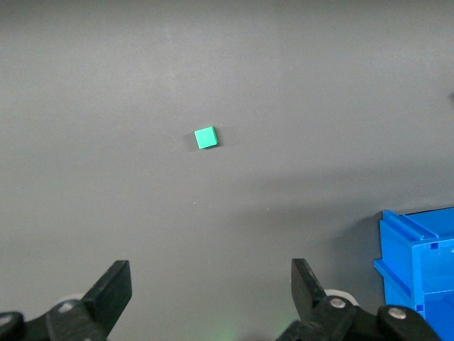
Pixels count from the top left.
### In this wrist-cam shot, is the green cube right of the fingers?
no

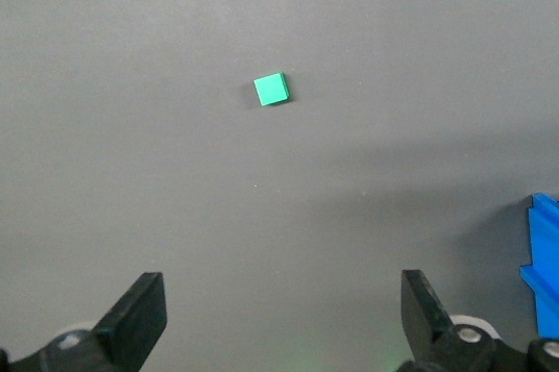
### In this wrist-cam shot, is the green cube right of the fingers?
no

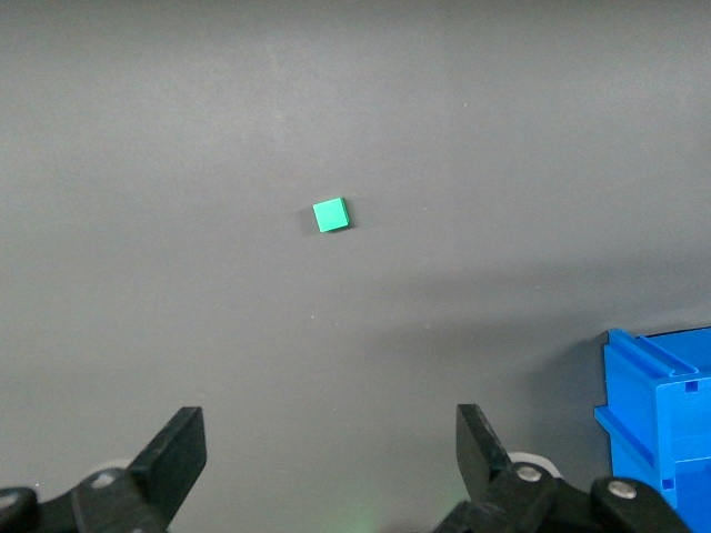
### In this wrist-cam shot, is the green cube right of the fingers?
no

